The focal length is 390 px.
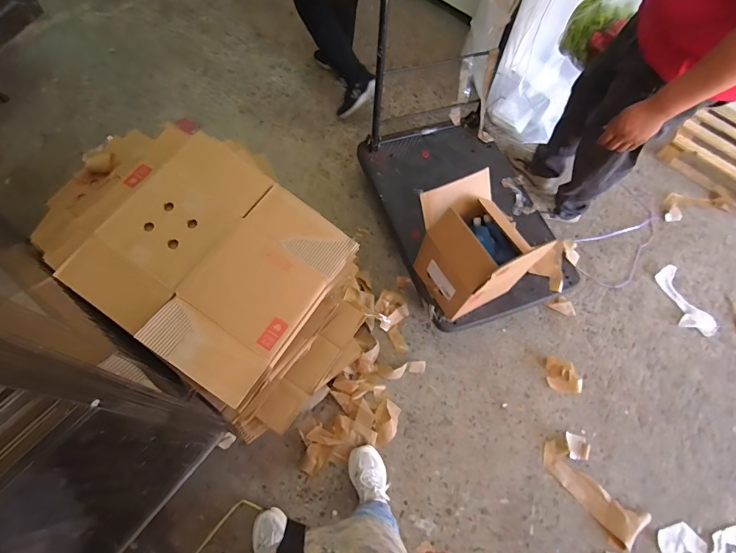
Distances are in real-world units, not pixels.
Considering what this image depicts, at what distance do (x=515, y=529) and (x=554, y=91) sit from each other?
69.35 inches

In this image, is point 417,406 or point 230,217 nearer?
point 230,217

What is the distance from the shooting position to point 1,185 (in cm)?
145.1

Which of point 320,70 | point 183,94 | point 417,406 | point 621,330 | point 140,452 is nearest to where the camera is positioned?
point 140,452

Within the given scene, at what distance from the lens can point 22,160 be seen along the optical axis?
1473 millimetres

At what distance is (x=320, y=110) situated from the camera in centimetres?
189.3

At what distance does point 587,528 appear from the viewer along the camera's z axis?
1.212 metres

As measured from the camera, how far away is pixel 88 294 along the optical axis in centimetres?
79.0

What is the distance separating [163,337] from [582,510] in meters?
1.327

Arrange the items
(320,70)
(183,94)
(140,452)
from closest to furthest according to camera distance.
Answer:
(140,452), (183,94), (320,70)

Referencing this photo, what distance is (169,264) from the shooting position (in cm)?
84.8

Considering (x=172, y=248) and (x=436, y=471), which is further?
(x=436, y=471)

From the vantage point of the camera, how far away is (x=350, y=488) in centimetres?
121.3

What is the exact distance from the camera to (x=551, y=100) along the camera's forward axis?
1.778 m

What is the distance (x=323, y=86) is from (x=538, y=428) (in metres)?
1.787

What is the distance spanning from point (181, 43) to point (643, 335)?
242.3 cm

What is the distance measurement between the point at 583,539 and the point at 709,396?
75.1cm

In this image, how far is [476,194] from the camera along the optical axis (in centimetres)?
115.5

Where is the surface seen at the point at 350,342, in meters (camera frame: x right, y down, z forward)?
(-0.051, 0.187, 1.106)

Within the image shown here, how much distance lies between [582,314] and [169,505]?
5.139 feet

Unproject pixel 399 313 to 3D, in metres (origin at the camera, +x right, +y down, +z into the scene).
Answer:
(0.119, 0.136, 1.460)

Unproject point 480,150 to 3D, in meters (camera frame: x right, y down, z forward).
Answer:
(0.468, -0.526, 1.612)

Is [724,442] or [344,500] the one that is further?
[724,442]
